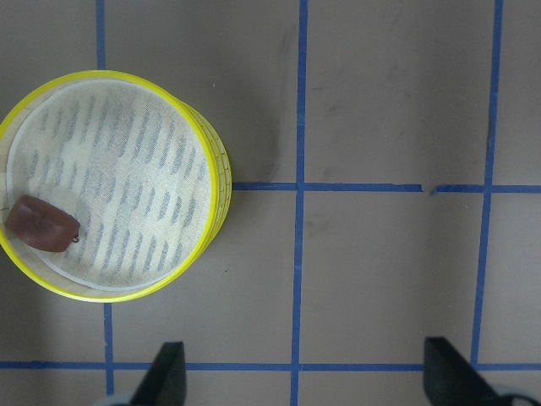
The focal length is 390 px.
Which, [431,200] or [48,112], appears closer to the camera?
[48,112]

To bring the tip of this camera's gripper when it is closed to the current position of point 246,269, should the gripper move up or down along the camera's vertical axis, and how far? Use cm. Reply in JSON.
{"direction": "down", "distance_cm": 2.9}

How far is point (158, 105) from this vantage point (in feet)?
1.26

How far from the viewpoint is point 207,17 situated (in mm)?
466

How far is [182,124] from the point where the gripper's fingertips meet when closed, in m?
0.28

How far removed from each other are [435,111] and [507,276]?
9.27 inches

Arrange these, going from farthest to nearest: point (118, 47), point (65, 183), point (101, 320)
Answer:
point (101, 320)
point (118, 47)
point (65, 183)

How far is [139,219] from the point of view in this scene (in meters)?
0.41

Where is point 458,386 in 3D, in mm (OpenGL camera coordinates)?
(56, -57, -118)

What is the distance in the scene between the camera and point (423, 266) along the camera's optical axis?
19.89 inches

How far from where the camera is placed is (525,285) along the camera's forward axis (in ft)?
1.68

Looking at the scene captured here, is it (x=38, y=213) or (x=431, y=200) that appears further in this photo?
(x=431, y=200)

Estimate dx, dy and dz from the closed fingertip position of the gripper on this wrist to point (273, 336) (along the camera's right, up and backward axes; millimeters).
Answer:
(-14, -118, -352)

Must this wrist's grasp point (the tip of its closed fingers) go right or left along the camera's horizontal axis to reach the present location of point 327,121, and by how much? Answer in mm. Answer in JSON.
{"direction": "right", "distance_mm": 53}

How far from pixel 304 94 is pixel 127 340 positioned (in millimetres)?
389

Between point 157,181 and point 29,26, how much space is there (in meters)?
0.26

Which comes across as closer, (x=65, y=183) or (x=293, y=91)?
(x=65, y=183)

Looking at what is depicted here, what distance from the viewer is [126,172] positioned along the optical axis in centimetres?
40.3

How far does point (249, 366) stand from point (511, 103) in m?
0.47

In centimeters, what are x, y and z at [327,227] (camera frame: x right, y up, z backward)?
(6.6, -3.5, -49.7)

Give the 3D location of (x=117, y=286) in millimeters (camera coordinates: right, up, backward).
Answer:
(-166, -90, -411)

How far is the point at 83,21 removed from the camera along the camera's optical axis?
0.46 metres

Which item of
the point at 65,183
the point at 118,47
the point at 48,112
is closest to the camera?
the point at 48,112

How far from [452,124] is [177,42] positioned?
0.35 meters

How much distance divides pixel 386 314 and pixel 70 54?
0.51m

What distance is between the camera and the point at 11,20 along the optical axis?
0.46m

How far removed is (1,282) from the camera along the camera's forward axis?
49.8cm
